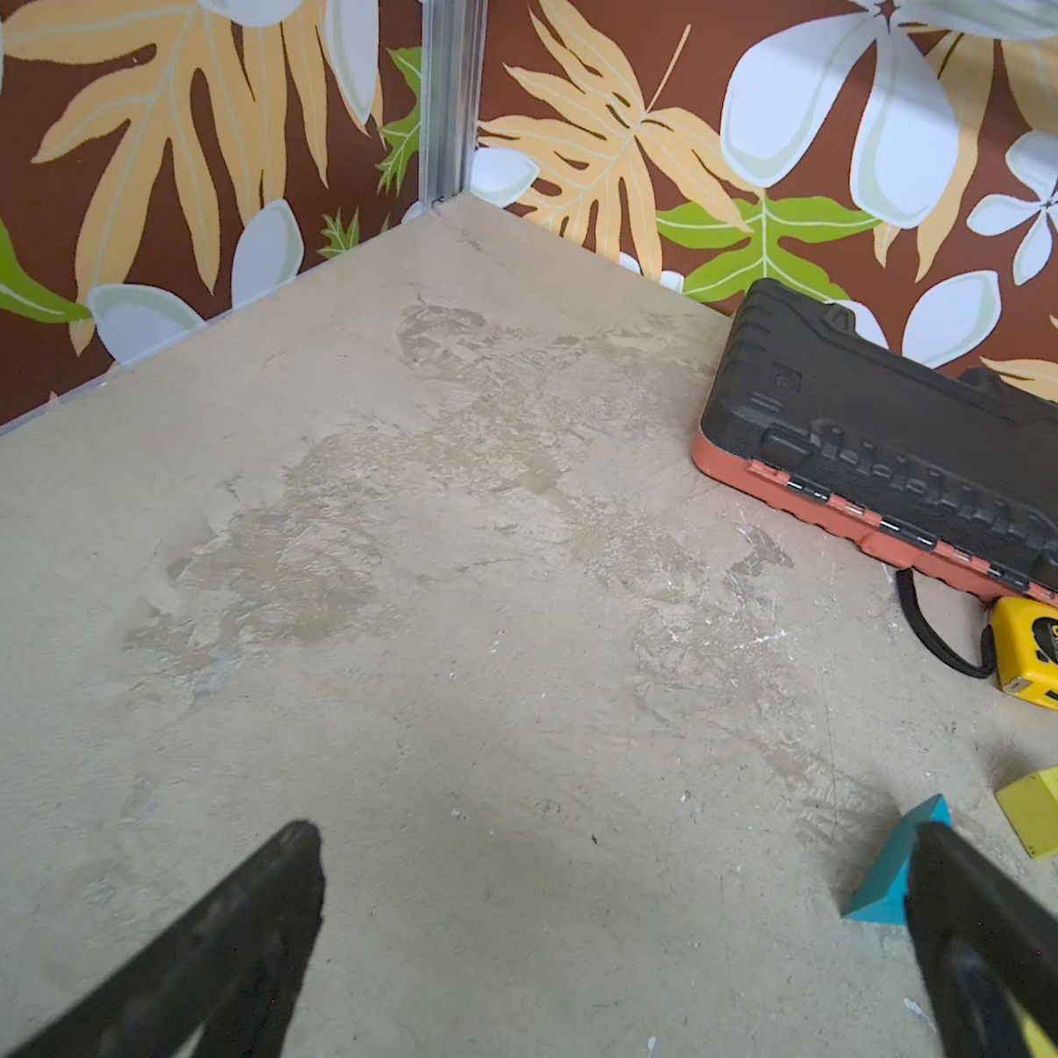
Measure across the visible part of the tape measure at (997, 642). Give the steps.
Actual span: about 5.1 cm
Edge pixels: (983, 678), (1016, 597)
Span in pixels = sqrt((1016 - 983)^2 + (678 - 597)^2) = 87 px
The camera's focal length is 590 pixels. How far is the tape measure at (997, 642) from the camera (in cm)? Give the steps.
Depth = focal length * actual span / span in pixels = 590 * 5.1 / 87 = 34.6 cm
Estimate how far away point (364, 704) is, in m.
0.238
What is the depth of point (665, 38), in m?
0.469
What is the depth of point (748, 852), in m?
0.242
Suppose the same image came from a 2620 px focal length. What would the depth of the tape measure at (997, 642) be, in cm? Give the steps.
Depth = focal length * actual span / span in pixels = 2620 * 5.1 / 87 = 153.6 cm
